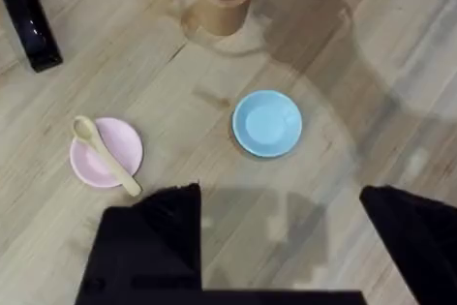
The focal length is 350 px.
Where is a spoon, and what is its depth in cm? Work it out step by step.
Position in the image: (86, 135)
Edges: (74, 120), (142, 189)
Size in pixels = sqrt((142 - 74)**2 + (189 - 120)**2) = 97 px
Actual size ~ 10.8 cm
Distance from the camera = focal length * actual size / size in pixels = 350 * 10.8 / 97 = 39.0 cm
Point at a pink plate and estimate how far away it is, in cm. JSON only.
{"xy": [119, 135], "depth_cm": 39.7}
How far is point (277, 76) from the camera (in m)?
0.42
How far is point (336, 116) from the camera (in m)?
0.42
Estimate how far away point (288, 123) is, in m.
0.41
